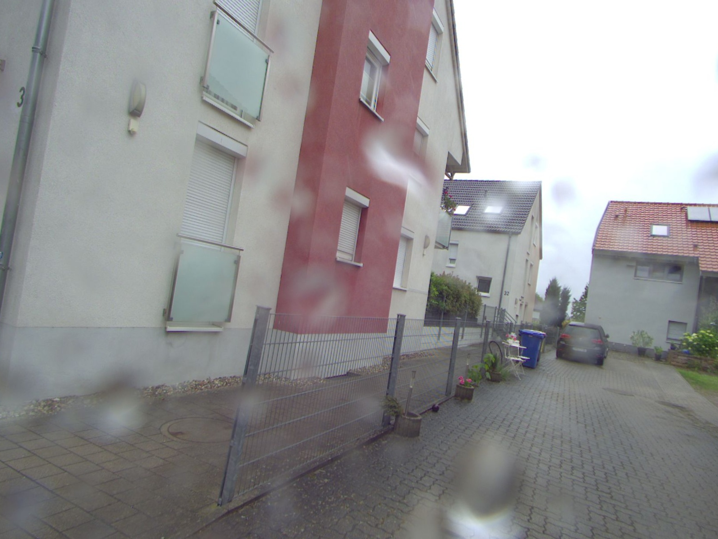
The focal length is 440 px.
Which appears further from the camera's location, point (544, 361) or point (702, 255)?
point (702, 255)

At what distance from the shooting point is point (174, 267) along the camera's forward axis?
5604mm

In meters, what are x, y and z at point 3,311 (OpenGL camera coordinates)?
(-3.38, -0.39, -4.39)

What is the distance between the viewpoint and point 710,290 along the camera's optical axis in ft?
74.6

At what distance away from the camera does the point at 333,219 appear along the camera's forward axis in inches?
302

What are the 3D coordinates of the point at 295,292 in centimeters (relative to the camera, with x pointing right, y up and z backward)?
(-102, -35, -726)

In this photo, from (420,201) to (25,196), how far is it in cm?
916

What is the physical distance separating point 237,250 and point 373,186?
10.9ft

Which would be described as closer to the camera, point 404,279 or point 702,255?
point 404,279

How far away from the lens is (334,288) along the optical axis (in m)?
7.90

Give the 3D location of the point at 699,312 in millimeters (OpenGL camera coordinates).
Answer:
(18847, -2301, -23544)

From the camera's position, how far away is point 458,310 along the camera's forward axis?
16.8 metres

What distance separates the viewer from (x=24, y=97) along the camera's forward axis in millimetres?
4445

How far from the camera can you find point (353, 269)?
332 inches

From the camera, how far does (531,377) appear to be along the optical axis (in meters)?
11.0

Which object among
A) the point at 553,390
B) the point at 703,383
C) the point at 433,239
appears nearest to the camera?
the point at 553,390

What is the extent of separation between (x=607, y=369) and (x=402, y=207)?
442 inches

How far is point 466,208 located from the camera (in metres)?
28.2

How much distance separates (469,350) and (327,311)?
276 centimetres

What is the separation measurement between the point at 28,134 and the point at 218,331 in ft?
9.98

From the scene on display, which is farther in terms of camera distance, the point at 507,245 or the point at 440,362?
the point at 507,245

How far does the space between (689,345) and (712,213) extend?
1169cm

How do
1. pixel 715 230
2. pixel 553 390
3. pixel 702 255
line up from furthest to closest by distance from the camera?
pixel 715 230 > pixel 702 255 > pixel 553 390
